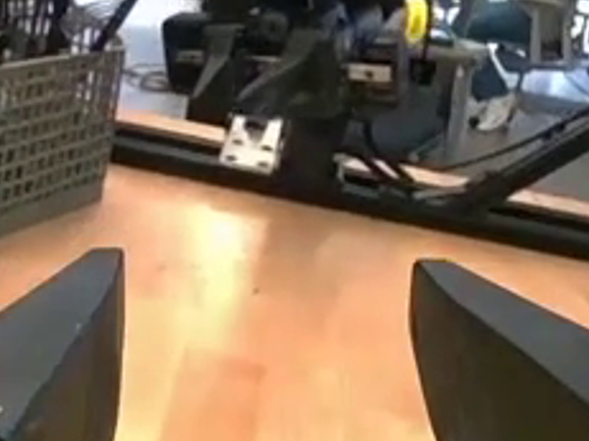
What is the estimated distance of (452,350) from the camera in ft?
0.311

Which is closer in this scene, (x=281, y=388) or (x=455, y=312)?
(x=455, y=312)

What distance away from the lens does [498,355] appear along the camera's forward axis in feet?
0.276

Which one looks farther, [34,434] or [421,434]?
[421,434]

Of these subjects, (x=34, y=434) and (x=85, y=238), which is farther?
(x=85, y=238)

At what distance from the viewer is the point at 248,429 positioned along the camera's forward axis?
1.440ft

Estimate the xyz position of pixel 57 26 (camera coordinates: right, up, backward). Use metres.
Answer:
(-0.175, 0.142, -0.585)

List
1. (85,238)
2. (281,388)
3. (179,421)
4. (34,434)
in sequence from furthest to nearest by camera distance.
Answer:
1. (85,238)
2. (281,388)
3. (179,421)
4. (34,434)

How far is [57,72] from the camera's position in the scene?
55.6 cm

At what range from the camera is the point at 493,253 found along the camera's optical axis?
2.416 feet

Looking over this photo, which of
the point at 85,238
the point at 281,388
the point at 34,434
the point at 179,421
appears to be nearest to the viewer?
the point at 34,434

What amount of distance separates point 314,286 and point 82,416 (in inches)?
20.41

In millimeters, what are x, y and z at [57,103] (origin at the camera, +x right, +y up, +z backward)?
(-169, 83, -569)

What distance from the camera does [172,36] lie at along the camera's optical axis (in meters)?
0.610

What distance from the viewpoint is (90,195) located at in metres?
0.647

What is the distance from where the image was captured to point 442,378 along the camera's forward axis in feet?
0.321

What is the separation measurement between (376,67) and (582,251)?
0.322m

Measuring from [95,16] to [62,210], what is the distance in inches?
5.91

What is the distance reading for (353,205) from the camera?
2.489 ft

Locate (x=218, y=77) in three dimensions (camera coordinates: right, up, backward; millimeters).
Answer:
(-53, 98, -557)

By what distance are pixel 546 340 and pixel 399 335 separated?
49.1cm

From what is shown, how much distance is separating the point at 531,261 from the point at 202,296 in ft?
1.059

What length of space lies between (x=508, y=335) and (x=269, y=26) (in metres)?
0.513
